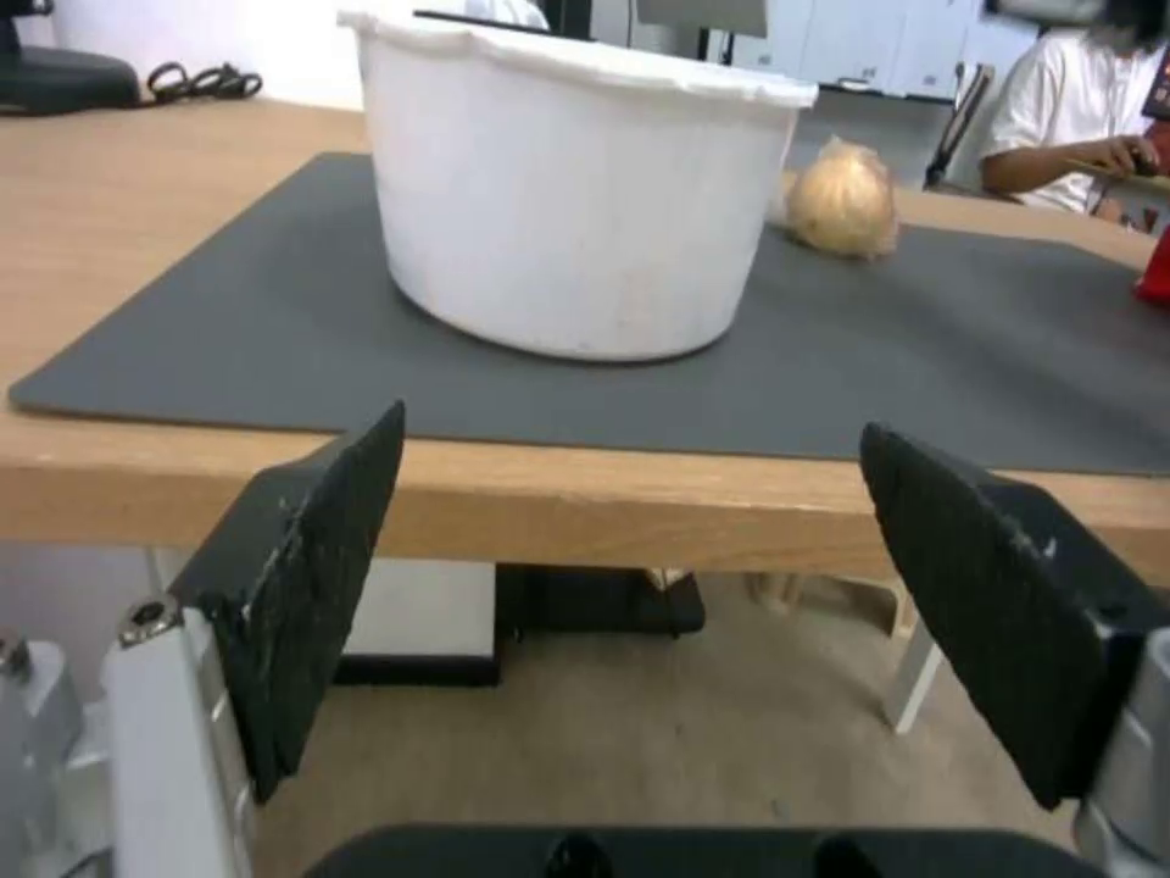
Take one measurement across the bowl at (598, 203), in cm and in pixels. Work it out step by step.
Physical size ≈ 18.3 cm
Endpoints: (372, 163), (760, 233)
Size in the image = √((760 - 372)² + (233 - 163)²) = 394 px
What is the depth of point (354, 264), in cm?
33.7
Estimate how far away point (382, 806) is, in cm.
93.6
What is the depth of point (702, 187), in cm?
24.9
